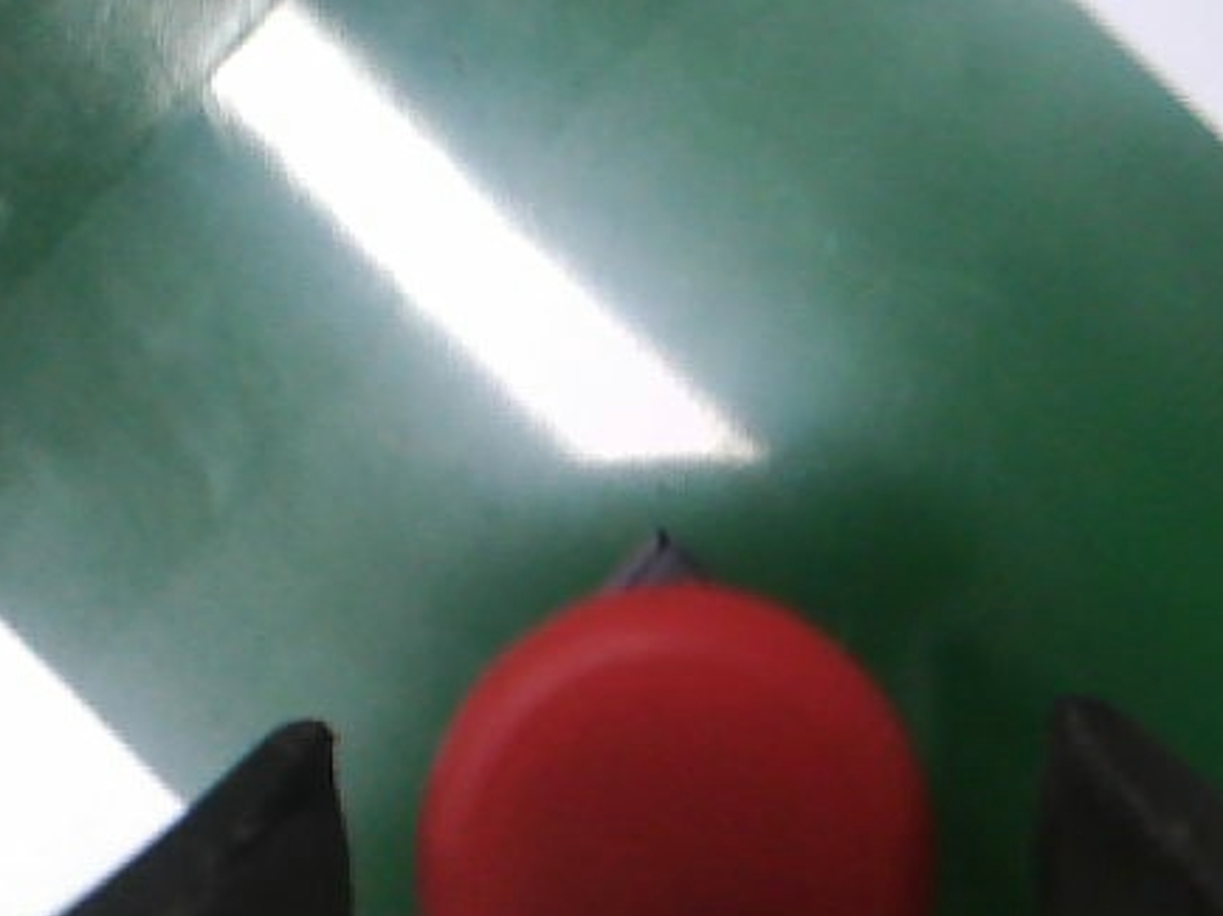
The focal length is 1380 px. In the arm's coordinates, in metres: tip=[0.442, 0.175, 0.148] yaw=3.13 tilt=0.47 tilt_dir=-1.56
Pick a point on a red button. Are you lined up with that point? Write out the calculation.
Red button: at (677, 832)
Where the gripper would land: (720, 821)
Gap right in the picture ≈ -0.003 m
Gap up in the picture ≈ 0.001 m
Picture right, in the arm's axes = (cos(yaw), sin(yaw)) = (cos(3.13), sin(3.13)) = (-1.000, 0.012)
Picture up, in the arm's axes = (-sin(yaw), cos(yaw)) = (-0.012, -1.000)
Move = gap right × picture right + gap up × picture up = -0.003 × (-1.000, 0.012) + 0.001 × (-0.012, -1.000) = (0.003, -0.001) m
Goal = tip + move = (0.442, 0.175) + (0.003, -0.001) = (0.445, 0.174) m
Length of the move = √(0.003² + (-0.001)²) = 0.003 m
Lined up (within 0.02 m)? 0.003 < 0.02, so yes
